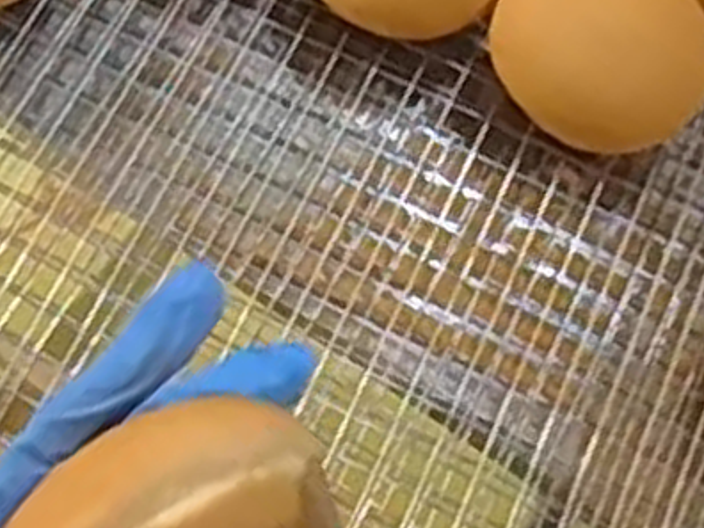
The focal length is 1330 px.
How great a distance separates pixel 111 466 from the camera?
30.7 centimetres

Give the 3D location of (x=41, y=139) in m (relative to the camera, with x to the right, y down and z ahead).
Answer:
(-0.143, -0.057, 0.599)

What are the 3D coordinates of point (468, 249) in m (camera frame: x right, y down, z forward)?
(0.051, -0.007, 0.608)

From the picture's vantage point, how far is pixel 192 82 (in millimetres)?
619

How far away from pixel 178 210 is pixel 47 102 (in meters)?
0.084

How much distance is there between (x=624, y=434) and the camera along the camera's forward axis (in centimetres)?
59.0

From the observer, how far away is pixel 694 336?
0.607 meters

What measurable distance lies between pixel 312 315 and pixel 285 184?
0.064m

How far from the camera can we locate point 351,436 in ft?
1.859

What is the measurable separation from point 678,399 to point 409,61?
0.634ft

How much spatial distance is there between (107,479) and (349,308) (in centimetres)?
29.2

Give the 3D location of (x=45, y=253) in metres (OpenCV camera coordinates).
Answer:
(-0.135, -0.005, 0.576)

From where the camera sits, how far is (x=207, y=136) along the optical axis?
0.611 metres

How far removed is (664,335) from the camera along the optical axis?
0.607 m

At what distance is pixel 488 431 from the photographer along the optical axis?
0.582 m

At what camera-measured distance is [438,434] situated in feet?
1.890
